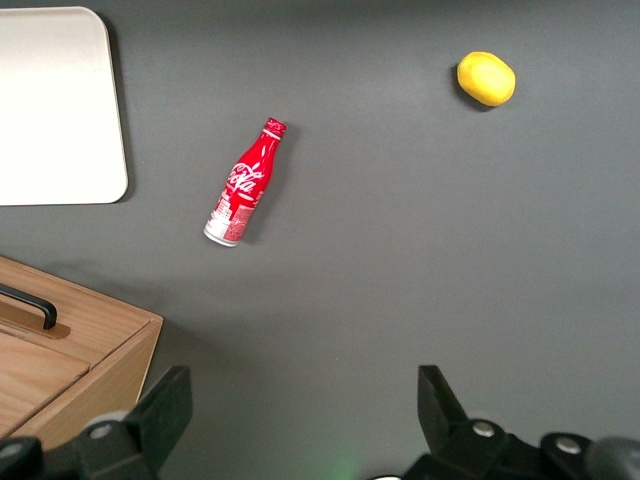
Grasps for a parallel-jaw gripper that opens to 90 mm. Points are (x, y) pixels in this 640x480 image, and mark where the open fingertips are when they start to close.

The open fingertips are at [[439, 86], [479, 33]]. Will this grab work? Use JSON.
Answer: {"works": false, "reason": "slips"}

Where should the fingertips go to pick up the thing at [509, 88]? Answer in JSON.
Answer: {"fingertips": [[460, 104], [502, 54]]}

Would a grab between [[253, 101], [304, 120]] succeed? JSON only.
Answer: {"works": false, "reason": "slips"}

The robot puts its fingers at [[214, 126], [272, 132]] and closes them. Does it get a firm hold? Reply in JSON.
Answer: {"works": false, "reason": "finger_hits_object"}

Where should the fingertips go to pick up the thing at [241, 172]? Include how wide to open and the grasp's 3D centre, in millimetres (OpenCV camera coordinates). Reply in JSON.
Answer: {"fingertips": [[227, 170], [271, 194]], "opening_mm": 71, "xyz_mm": [-106, -83, 547]}

